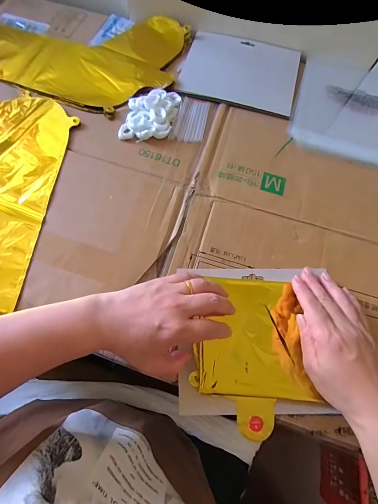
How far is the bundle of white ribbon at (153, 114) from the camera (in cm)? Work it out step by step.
Edges: (118, 138), (181, 97)
Actual span ≈ 11.8 cm
Span in pixels = sqrt((181 - 118)^2 + (138 - 97)^2) = 75 px
Focal length ≈ 280 px
Distance from the camera = focal length * actual span / span in pixels = 280 * 11.8 / 75 = 44.1 cm
